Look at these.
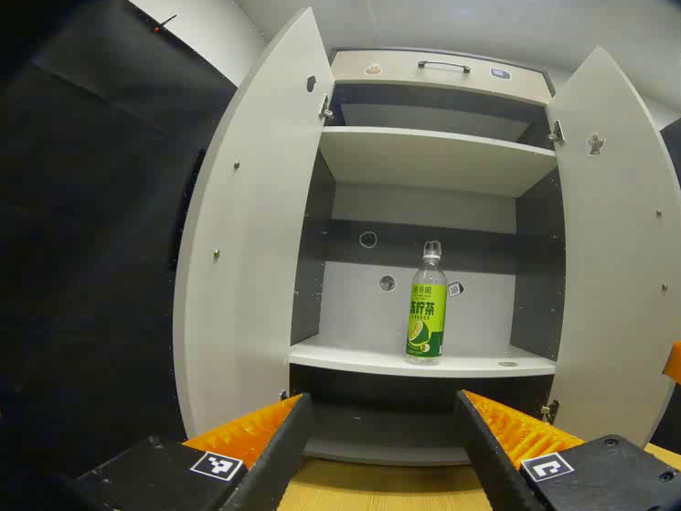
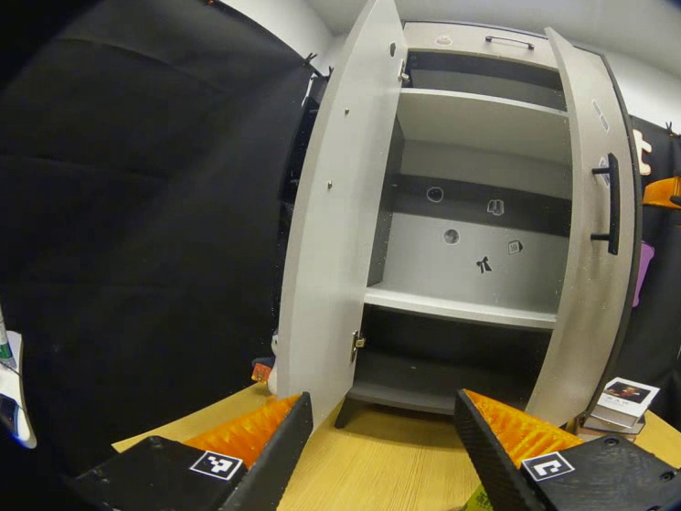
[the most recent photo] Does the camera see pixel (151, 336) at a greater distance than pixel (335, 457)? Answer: Yes.
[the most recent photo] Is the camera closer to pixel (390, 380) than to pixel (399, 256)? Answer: Yes.
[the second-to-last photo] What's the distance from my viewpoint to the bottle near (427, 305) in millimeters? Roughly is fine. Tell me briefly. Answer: That's 425 millimeters.
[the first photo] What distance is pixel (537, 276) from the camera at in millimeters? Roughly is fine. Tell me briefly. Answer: Roughly 511 millimeters.
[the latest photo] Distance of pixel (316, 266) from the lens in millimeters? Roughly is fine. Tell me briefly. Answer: Roughly 261 millimeters.
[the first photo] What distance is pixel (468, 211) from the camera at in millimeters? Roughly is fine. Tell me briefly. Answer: That's 661 millimeters.
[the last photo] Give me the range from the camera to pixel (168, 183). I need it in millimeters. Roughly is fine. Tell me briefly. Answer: Approximately 699 millimeters.
